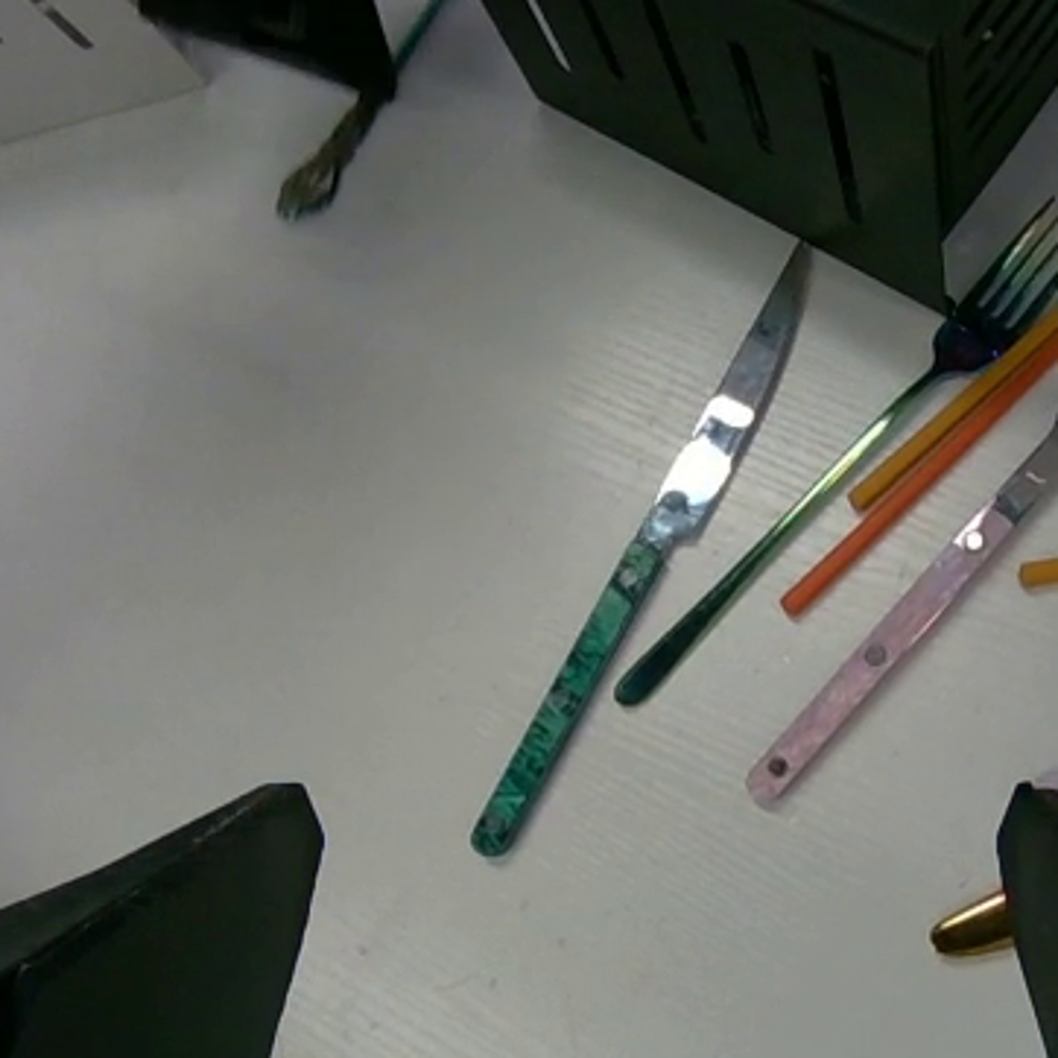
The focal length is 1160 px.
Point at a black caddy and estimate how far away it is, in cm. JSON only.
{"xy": [808, 74], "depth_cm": 30.0}
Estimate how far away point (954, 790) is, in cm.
34.4
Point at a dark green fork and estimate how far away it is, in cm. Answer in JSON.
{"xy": [802, 512], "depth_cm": 37.5}
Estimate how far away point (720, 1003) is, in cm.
34.9
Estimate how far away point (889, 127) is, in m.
0.298
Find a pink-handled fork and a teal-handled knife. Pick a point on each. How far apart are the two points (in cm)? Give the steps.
Pink-handled fork: at (998, 524), depth ≈ 35.3 cm
Teal-handled knife: at (635, 580), depth ≈ 38.0 cm
Offset across the image ≈ 11.2 cm
Depth offset = 38.0 − 35.3 = 2.7 cm
Distance = √(offset across the image² + depth offset²) = √(11.2² + 2.7²) = 11.5 cm
